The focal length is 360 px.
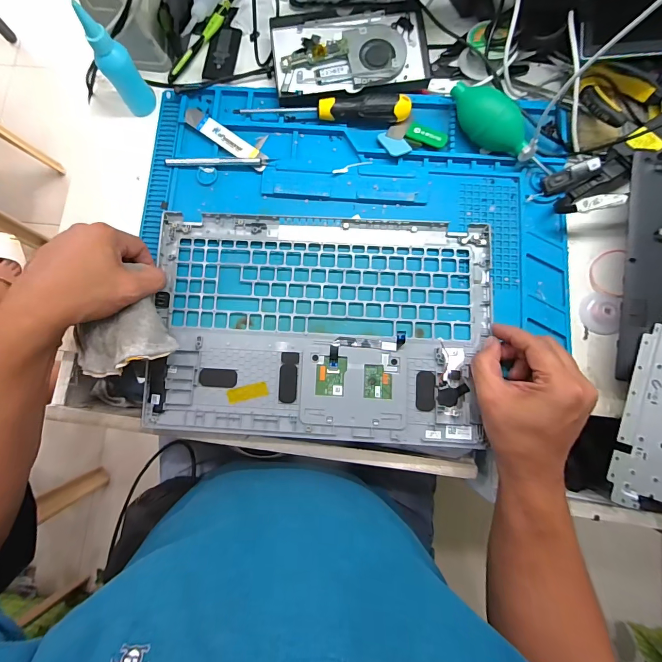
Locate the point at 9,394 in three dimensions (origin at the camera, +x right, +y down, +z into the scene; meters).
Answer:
(-0.265, 0.052, 0.279)

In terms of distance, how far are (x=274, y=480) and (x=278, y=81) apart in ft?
1.521

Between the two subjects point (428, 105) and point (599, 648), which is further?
point (428, 105)

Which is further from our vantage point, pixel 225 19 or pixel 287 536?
pixel 225 19

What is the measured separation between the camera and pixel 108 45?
0.326 metres

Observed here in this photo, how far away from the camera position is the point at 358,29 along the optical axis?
0.404 m

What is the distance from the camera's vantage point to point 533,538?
34.4cm

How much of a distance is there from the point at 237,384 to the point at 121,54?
1.198ft

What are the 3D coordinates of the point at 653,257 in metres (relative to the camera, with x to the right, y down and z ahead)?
(0.313, -0.073, 0.366)

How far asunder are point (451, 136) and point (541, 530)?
16.24 inches

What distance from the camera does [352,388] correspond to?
0.379m

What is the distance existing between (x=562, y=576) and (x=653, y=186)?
381 millimetres

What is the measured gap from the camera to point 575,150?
40.6 centimetres

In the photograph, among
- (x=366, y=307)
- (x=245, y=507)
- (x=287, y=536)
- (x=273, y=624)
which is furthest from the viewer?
(x=366, y=307)

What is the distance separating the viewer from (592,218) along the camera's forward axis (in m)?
0.403

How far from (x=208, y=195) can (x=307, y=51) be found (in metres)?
0.206

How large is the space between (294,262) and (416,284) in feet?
0.448

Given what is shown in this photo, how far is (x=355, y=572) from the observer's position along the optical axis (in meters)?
0.280

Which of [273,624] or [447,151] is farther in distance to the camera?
[447,151]

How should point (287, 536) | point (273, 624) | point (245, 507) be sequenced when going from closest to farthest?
point (273, 624) → point (287, 536) → point (245, 507)

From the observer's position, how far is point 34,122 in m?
1.341

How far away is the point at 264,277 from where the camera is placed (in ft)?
1.276

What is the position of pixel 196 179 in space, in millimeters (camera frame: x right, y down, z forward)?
(-159, -178, 399)
